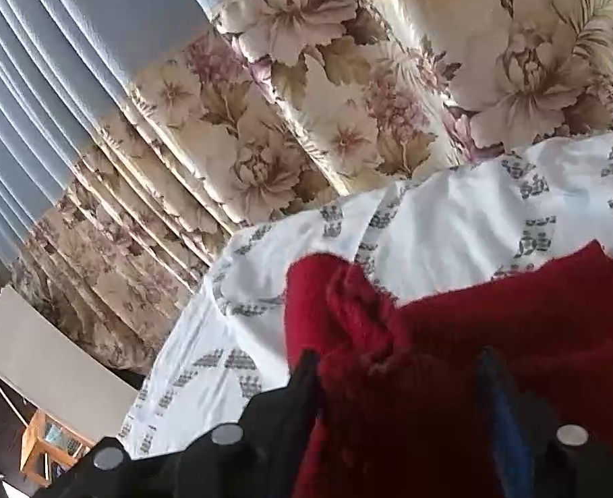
In camera coordinates, the spot at (98, 304) has a depth of 150.7 centimeters.
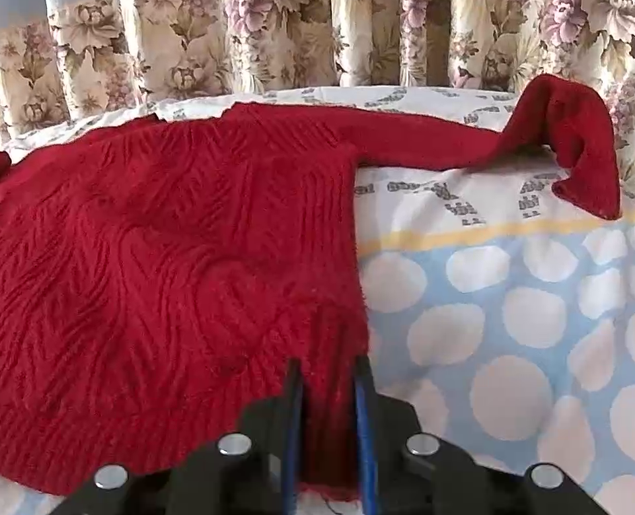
In camera coordinates, the spot at (55, 129) has a depth of 65.1 centimeters.
